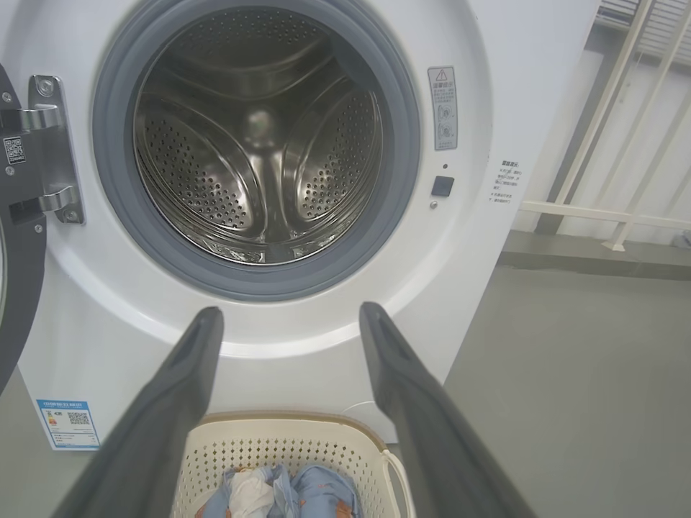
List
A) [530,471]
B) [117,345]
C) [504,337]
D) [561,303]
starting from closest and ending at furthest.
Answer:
[117,345], [530,471], [504,337], [561,303]

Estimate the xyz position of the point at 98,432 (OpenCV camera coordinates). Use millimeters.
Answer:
(-355, 251, 454)

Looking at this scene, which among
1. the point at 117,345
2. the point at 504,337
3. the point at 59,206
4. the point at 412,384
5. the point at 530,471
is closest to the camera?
the point at 412,384

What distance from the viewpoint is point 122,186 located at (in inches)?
13.34

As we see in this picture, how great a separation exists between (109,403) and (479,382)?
0.743m

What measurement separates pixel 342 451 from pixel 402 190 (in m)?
0.374

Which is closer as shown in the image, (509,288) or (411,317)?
(411,317)

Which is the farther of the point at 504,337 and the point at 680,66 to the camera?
the point at 680,66

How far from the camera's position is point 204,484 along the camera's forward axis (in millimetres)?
464

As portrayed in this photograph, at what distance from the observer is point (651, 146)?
1498 mm

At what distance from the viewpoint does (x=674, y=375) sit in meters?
1.007

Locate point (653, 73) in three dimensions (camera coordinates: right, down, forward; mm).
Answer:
(1088, -660, 1371)

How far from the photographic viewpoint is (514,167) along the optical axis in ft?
1.364

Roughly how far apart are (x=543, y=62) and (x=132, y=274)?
48.2 cm

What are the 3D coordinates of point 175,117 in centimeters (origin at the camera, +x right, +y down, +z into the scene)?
(-31.1, -26.1, 62.9)

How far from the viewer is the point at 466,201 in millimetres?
435

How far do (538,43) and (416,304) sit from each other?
11.77 inches

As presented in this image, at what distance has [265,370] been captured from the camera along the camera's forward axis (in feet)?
1.527

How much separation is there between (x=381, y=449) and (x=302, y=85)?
60.0cm

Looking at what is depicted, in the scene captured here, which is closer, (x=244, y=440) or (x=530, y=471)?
(x=244, y=440)

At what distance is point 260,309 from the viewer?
0.443m

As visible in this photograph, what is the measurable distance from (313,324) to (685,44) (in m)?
1.683

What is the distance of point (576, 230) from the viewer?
68.77 inches
